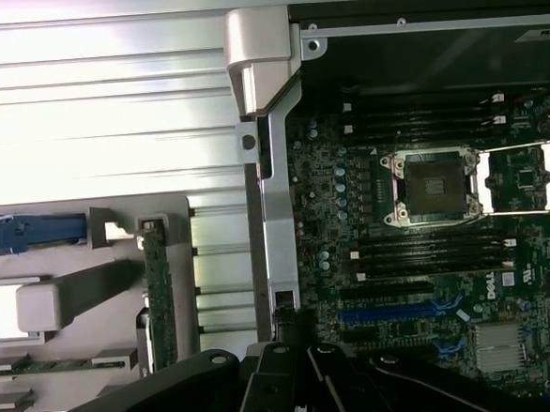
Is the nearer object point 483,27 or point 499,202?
point 483,27

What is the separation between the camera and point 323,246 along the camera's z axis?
35.3 cm

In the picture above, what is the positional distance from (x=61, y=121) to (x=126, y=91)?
0.073 meters

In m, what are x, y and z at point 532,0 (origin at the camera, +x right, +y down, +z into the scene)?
(0.145, -0.115, 0.209)

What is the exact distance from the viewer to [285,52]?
0.205 m

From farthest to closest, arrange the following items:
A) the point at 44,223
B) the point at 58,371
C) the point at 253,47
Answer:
the point at 58,371, the point at 44,223, the point at 253,47

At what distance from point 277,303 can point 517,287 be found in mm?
282

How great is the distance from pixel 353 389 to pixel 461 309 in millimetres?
321

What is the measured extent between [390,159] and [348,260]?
105 millimetres

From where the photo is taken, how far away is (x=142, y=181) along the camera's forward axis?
0.371 meters

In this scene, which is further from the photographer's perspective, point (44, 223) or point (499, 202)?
point (499, 202)

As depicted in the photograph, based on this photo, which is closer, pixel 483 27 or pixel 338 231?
pixel 483 27

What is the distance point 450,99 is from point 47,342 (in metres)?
0.461

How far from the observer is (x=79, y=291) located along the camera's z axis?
25.4 centimetres

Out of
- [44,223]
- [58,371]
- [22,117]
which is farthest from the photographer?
[22,117]

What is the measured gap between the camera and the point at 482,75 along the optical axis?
0.324 meters

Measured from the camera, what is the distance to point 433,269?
1.149 ft

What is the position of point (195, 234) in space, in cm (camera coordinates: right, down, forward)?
(-8.0, 2.8, 37.1)

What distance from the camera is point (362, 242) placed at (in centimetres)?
35.1

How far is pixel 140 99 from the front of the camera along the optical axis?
0.372 meters

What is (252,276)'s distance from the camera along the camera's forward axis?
35.6 cm

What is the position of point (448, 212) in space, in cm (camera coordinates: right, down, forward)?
(16.6, 0.6, 35.4)

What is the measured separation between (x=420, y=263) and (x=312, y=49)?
23.5 centimetres
